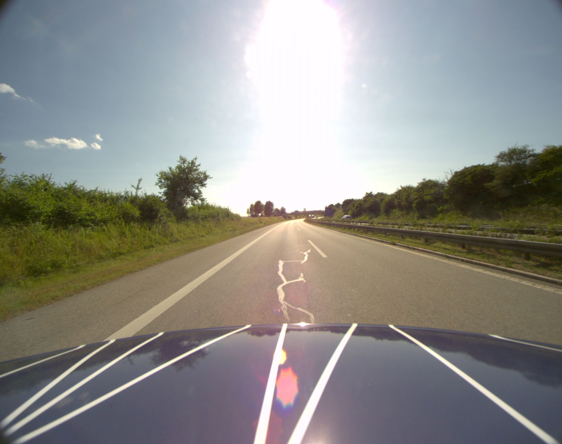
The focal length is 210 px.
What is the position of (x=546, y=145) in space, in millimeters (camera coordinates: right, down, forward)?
(27987, -7989, 21014)

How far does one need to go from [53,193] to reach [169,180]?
42.2ft

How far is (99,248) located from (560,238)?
672 inches

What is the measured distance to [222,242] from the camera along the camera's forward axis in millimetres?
14885

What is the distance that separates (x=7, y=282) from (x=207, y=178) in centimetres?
2065

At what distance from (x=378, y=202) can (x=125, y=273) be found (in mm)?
60696

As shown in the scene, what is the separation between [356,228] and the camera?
59.9 feet

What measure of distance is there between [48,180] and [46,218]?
387 centimetres

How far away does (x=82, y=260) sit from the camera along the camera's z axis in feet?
29.5

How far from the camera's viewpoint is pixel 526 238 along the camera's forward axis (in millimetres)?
6486

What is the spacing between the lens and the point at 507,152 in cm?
2227

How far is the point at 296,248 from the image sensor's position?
1128 centimetres

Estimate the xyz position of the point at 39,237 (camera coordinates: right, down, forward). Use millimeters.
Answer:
(-9608, 605, 8443)

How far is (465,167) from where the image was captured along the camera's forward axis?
28862mm

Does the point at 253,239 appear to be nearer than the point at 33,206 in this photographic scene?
No

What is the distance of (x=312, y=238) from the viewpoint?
1602cm

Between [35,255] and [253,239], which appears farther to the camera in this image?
[253,239]

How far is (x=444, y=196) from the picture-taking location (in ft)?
101

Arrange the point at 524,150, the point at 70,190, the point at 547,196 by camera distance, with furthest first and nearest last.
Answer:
the point at 524,150 → the point at 547,196 → the point at 70,190

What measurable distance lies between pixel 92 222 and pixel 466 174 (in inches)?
1571

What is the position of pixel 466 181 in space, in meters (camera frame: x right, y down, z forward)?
(25.21, -5.46, 27.38)

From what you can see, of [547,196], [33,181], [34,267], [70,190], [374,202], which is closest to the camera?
[34,267]

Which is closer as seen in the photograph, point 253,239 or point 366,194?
point 253,239
